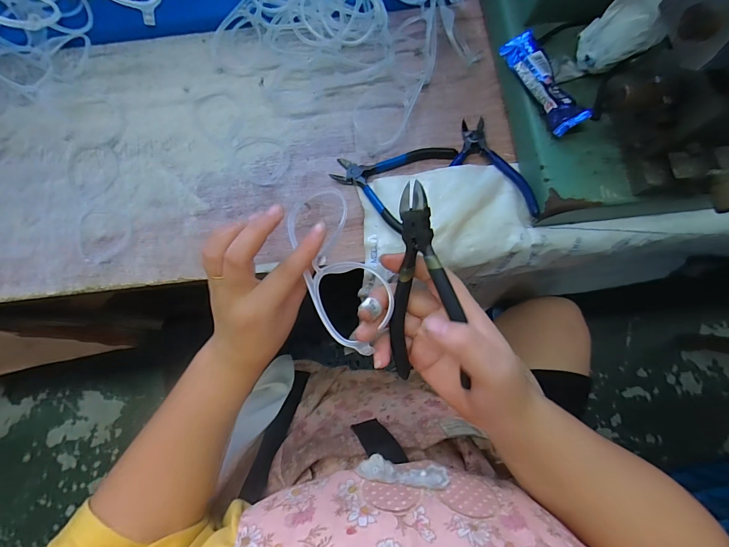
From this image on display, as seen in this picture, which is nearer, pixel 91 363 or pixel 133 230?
pixel 133 230

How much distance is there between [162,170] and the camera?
1.222 feet

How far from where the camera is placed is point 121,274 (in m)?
0.345

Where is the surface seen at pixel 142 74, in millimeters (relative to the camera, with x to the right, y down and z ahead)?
(-250, -224, 401)

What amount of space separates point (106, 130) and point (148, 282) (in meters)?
0.180

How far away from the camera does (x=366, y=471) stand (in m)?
0.267

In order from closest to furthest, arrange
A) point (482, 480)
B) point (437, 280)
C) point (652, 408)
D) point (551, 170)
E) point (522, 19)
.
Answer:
point (437, 280) → point (482, 480) → point (551, 170) → point (522, 19) → point (652, 408)

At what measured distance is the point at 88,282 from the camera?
344 mm

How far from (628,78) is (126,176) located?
1.611 feet

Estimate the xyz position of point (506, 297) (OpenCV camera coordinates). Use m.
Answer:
(0.262, 0.044, 0.655)

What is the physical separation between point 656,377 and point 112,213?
1.352 meters

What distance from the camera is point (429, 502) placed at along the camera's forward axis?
0.237 m

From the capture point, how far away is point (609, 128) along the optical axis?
1.060 feet

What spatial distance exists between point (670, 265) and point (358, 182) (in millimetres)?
657

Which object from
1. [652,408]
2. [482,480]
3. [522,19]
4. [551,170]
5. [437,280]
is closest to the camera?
[437,280]

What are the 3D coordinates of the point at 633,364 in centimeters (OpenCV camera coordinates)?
(78.8, 26.6, 103.7)

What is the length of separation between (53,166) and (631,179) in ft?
1.856

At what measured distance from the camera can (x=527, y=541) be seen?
0.217 metres

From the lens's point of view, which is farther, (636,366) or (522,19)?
(636,366)

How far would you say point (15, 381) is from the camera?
1053mm

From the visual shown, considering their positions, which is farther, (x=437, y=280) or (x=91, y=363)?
(x=91, y=363)

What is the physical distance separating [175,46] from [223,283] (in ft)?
1.113

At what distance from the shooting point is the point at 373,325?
0.229 meters
